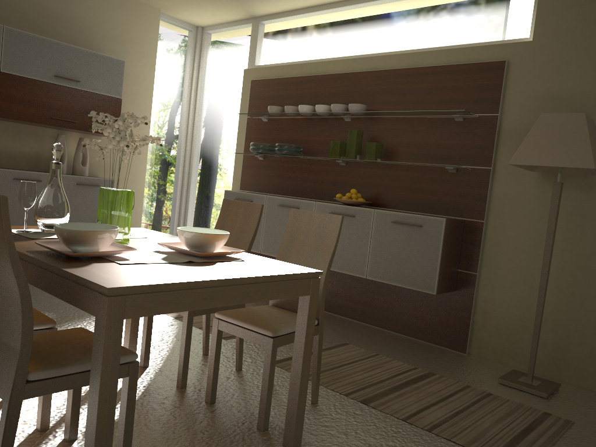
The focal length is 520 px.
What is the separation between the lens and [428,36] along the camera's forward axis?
4.44m

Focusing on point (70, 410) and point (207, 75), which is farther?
point (207, 75)

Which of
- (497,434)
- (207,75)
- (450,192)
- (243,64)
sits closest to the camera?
(497,434)

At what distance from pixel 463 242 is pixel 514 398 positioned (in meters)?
1.27

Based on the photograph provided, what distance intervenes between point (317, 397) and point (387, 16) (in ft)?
11.5

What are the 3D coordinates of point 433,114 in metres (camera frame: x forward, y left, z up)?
(4.08, -1.07, 0.86)

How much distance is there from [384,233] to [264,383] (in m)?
2.03

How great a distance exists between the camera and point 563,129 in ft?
10.4

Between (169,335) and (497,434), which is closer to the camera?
(497,434)

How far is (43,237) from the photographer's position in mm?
2267

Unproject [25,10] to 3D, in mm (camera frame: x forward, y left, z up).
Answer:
(4858, 2567, 2002)

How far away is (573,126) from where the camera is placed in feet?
10.4

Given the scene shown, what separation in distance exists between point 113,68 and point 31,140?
1069 millimetres

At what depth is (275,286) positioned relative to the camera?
2.03 m

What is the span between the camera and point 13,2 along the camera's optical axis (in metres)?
4.77

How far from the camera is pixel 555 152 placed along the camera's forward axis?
3162 millimetres

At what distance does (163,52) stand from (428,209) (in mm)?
3798

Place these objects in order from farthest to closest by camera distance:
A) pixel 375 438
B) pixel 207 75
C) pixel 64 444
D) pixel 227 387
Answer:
pixel 207 75 → pixel 227 387 → pixel 375 438 → pixel 64 444

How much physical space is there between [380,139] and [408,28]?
3.33ft

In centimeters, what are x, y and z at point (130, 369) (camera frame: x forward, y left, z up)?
(186, 60, -53)

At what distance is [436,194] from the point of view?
4189 mm

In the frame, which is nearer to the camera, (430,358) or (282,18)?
(430,358)

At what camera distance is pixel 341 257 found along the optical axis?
438 cm
